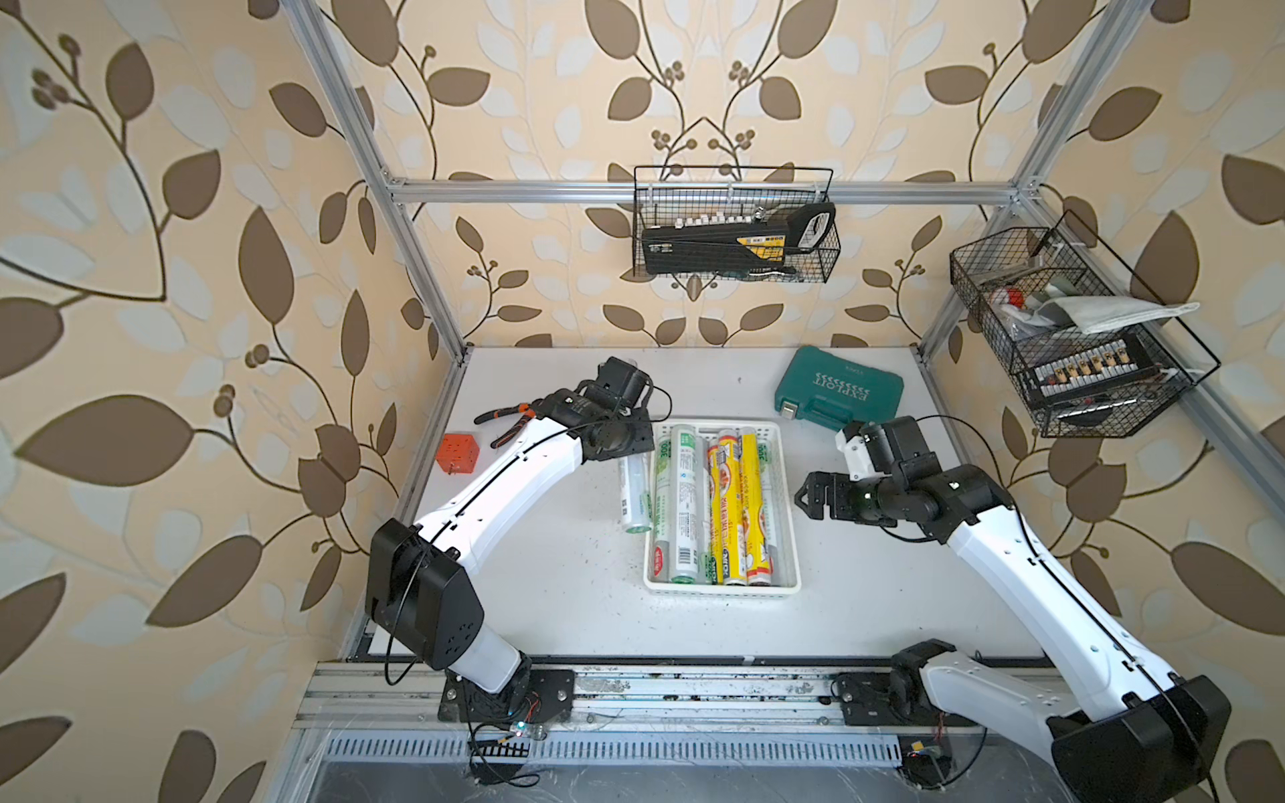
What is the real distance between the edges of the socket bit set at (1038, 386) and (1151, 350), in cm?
12.8
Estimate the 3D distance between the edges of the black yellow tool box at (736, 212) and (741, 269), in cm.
9.5
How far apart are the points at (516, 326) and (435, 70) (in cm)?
54.3
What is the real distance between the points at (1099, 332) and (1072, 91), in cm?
45.3
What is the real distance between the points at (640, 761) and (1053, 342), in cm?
85.0
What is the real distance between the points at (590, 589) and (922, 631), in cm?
56.1
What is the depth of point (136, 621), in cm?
52.2
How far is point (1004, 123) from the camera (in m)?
0.85
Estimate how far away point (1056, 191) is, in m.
0.87
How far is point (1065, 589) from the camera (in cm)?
44.7
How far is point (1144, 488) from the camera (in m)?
0.71
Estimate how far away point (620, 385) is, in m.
0.62
